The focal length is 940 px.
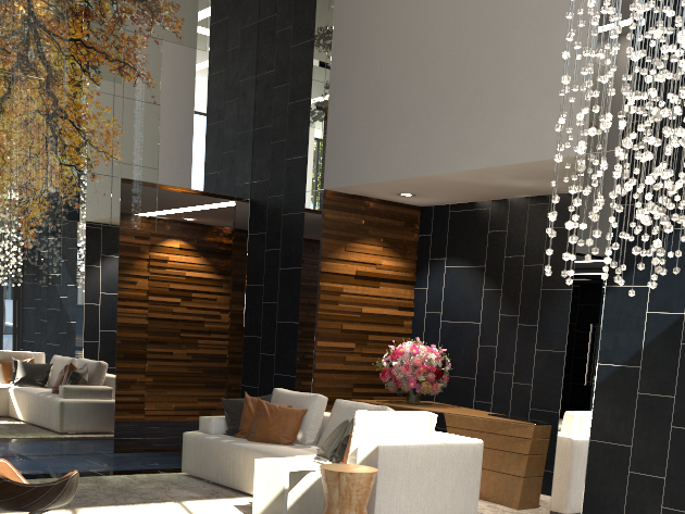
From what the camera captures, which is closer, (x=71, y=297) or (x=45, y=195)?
(x=45, y=195)

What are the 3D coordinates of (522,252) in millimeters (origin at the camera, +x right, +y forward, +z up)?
(1729, 9262, 28)

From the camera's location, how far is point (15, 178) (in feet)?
27.2

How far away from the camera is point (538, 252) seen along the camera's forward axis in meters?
9.10

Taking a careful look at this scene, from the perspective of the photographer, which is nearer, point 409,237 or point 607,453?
point 607,453

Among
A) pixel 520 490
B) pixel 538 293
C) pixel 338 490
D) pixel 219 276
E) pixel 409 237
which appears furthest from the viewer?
pixel 219 276

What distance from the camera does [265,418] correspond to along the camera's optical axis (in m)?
8.00

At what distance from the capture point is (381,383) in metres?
10.1

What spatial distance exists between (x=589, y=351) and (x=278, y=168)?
4572 mm

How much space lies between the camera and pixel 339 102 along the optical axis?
9644mm

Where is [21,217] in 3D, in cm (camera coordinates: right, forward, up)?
(-274, 830, 31)

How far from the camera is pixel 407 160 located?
876 centimetres

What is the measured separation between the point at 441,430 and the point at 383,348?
1.09 m

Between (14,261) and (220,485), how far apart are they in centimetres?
259

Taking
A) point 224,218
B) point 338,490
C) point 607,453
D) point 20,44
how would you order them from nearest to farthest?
point 338,490 < point 607,453 < point 20,44 < point 224,218

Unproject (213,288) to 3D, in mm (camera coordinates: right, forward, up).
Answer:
(-1858, 13806, -463)

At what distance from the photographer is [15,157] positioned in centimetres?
832

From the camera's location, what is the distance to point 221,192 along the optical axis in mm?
10579

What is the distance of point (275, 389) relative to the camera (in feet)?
28.0

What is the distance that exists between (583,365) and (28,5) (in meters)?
5.41

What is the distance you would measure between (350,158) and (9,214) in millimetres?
3180

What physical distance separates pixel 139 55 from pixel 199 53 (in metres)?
1.50
